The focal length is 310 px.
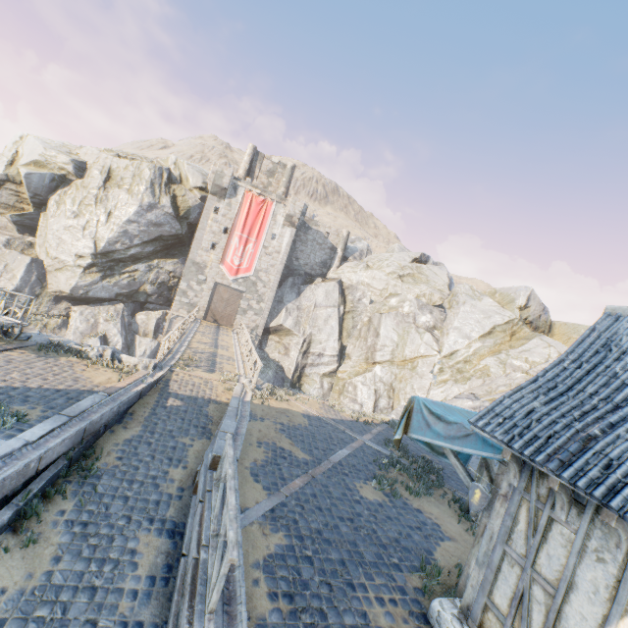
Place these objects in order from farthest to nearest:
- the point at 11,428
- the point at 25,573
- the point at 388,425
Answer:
the point at 388,425, the point at 11,428, the point at 25,573

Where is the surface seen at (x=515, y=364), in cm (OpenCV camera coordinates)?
(1564, 392, 2436)

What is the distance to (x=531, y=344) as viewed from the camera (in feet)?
81.8

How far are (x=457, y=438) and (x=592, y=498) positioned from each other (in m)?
3.20

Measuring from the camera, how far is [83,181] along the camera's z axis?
30.0 metres

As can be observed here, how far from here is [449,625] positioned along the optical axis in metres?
5.11

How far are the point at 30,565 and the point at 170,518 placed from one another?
96.8 inches

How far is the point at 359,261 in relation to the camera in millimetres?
37719

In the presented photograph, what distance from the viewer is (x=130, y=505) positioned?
7316 mm

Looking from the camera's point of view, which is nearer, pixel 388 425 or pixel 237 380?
pixel 237 380

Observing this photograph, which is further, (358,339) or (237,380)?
(358,339)

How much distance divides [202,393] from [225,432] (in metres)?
4.70

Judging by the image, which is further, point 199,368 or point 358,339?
point 358,339

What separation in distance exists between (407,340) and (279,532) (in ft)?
79.2

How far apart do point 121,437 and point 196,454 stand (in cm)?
220

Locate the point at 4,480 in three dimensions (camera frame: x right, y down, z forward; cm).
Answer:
(-534, 287, 541)

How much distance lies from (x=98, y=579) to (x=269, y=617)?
139 inches

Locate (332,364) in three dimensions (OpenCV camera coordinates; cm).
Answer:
(181, 503, 3125)

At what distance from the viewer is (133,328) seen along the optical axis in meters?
29.5

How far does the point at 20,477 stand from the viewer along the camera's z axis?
580cm

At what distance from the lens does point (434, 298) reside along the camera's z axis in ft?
107

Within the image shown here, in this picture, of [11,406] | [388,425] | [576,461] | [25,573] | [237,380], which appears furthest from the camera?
[388,425]

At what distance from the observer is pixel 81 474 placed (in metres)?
7.60
